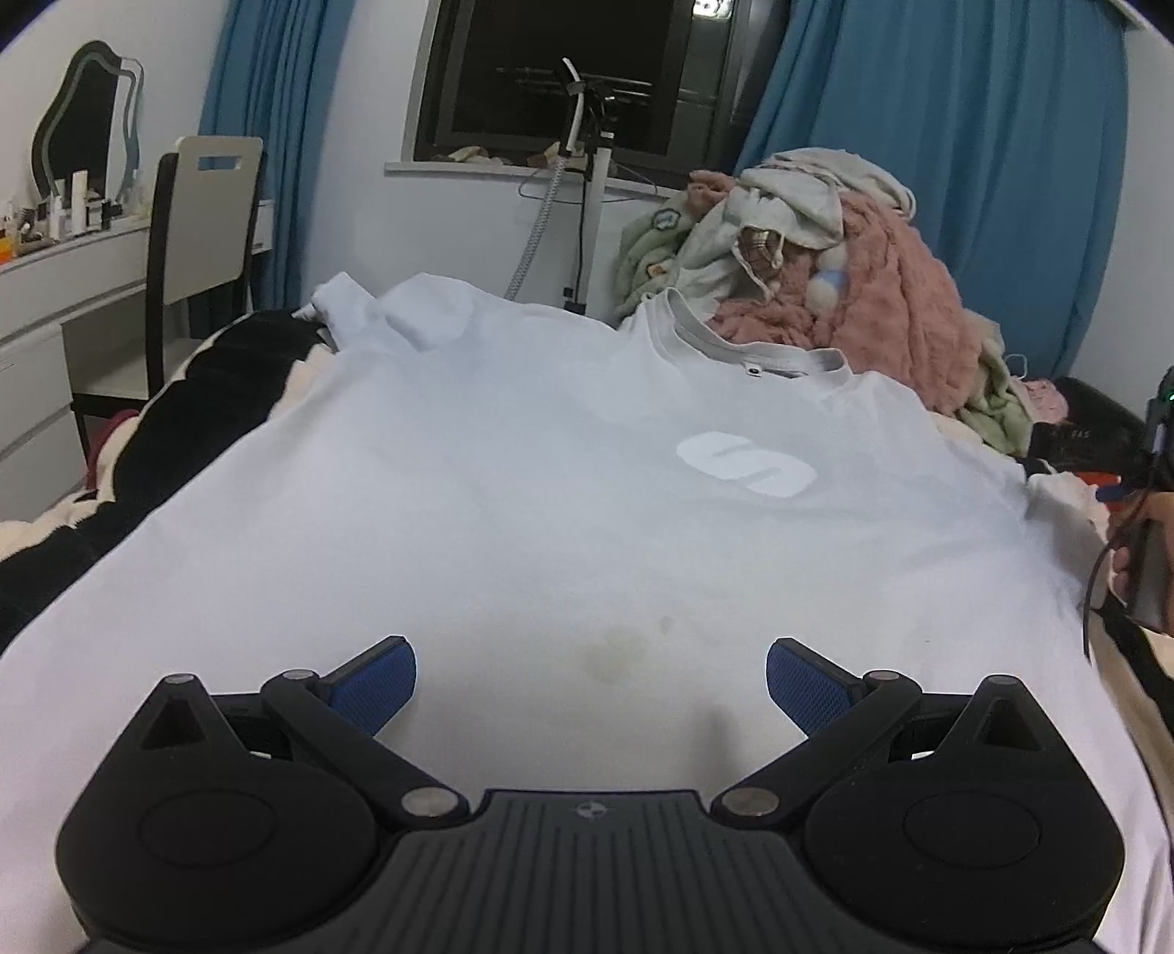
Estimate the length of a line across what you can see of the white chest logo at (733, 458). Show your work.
Physical size ~ 9.7 cm
Edge pixels: (684, 439), (807, 487)
Size in pixels = sqrt((807 - 684)**2 + (487 - 439)**2) = 132 px
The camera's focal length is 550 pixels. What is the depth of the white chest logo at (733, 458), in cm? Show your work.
Distance = focal length * physical size / size in pixels = 550 * 9.7 / 132 = 40.4 cm
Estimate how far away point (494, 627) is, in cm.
20.9
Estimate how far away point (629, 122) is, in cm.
138.8
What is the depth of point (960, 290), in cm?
137.3
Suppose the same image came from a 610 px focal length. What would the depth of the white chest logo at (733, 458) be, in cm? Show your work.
Distance = focal length * physical size / size in pixels = 610 * 9.7 / 132 = 44.8 cm
